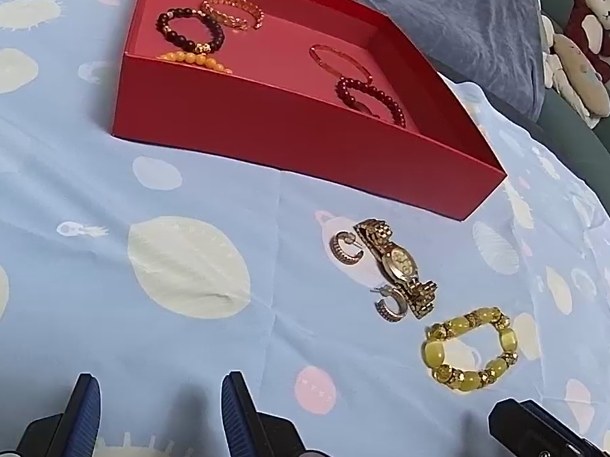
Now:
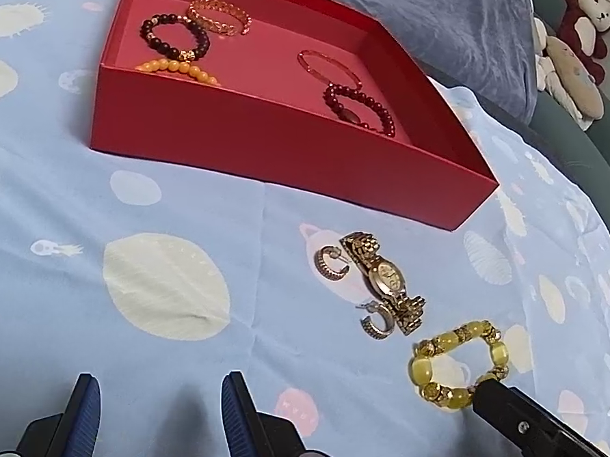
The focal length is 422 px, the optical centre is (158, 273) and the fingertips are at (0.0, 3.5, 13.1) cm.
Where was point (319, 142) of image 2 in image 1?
[333, 132]
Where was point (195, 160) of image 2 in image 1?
[214, 148]
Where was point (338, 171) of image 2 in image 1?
[351, 160]
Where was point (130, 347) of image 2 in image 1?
[152, 326]
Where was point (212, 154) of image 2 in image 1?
[230, 142]
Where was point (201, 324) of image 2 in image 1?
[223, 303]
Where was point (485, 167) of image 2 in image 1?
[493, 159]
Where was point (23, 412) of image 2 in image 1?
[47, 389]
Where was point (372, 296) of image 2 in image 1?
[386, 281]
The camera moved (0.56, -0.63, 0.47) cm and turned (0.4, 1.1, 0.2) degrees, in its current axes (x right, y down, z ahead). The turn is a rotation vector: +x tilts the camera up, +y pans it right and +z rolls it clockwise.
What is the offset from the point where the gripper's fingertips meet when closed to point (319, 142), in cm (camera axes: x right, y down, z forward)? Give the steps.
Match in image 1: (333, 132)
Lens distortion: too large to triangulate
Depth by eye ≈ 18.4 cm
Right of the camera ≈ 7.7 cm
Down from the camera ≈ -6.3 cm
From the fingertips = (right, down, depth) - fingertips = (7.7, -6.3, 18.4) - (0.0, 3.5, 13.1) = (7.7, -9.8, 5.3) cm
Between the fingers? no
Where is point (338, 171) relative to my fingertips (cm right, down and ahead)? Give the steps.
Match in image 1: (351, 160)
Lens distortion: too large to triangulate
Depth by eye ≈ 20.0 cm
Right of the camera ≈ 9.4 cm
Down from the camera ≈ -5.3 cm
From the fingertips = (right, down, depth) - fingertips = (9.4, -5.3, 20.0) - (0.0, 3.5, 13.1) = (9.4, -8.8, 6.9) cm
Between the fingers? no
